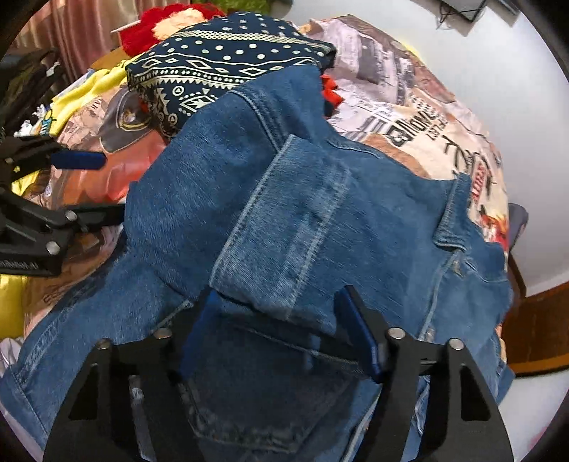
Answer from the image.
Of the spot at (104, 131) and the spot at (333, 274), the lower depth value goes to the spot at (333, 274).
The distance between the lens and the spot at (402, 342) is 60 millimetres.
The spot at (349, 302) is at a depth of 88 millimetres.
Comparing the spot at (156, 336) and the spot at (367, 179), the smaller distance from the camera belongs to the spot at (156, 336).
The camera's distance to the spot at (443, 154) comes out to 232 millimetres.
The spot at (402, 342) lies at a distance from the spot at (367, 179) of about 144 millimetres.
